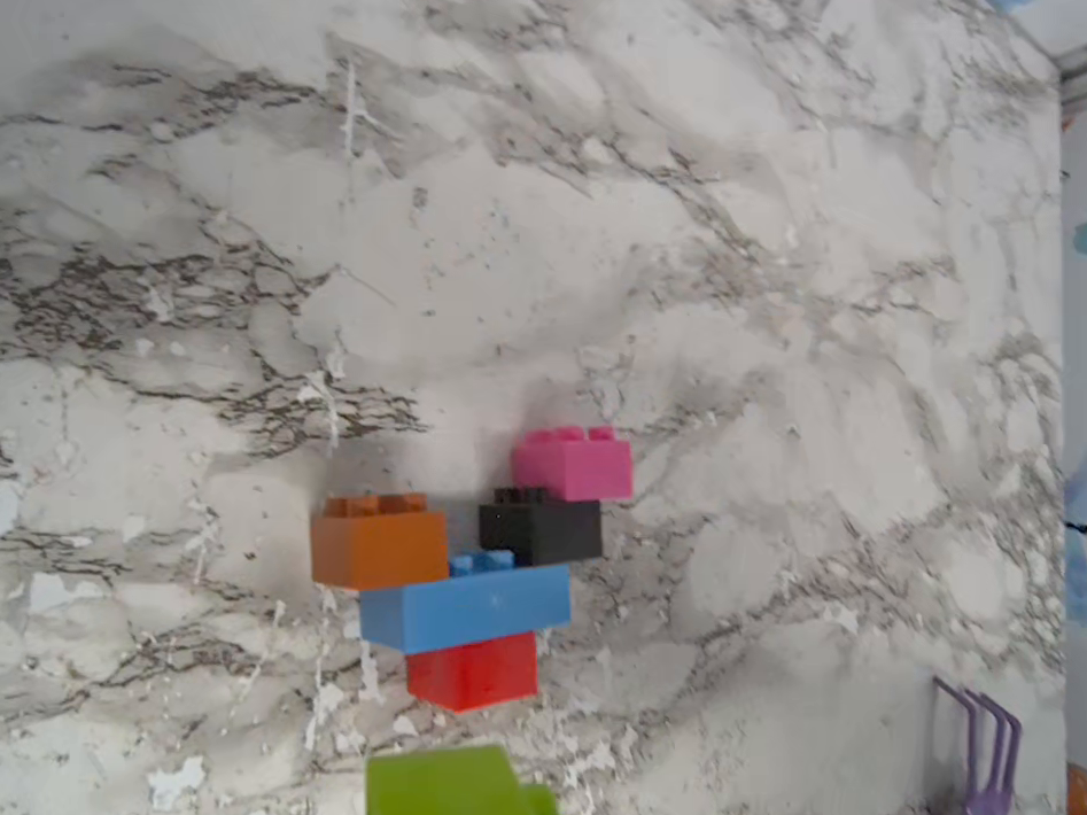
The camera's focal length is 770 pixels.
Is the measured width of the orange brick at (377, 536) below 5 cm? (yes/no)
Yes
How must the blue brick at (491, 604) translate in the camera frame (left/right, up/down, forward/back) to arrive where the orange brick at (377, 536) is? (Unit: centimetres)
3.3 cm left, then 2.2 cm up, then 2.1 cm back
